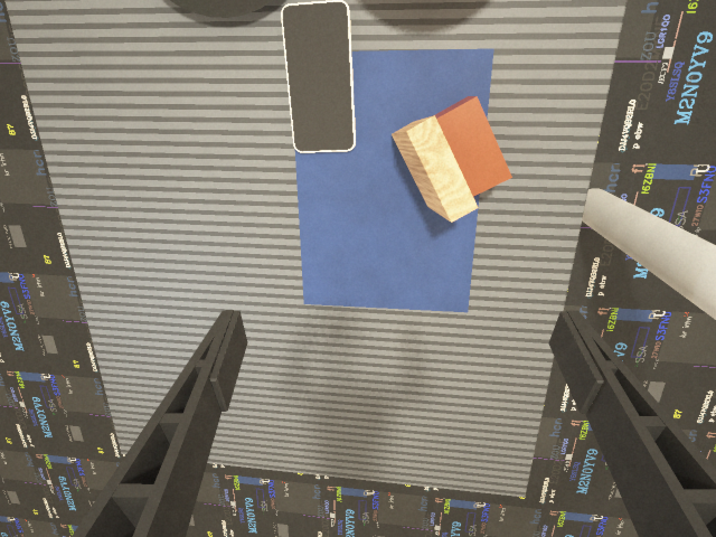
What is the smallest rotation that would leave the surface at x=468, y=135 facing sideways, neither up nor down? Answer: 90°
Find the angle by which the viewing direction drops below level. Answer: 67°
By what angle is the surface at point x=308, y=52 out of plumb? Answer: 90°
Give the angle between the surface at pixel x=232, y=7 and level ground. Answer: 22°
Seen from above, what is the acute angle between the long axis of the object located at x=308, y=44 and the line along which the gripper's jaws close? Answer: 88°
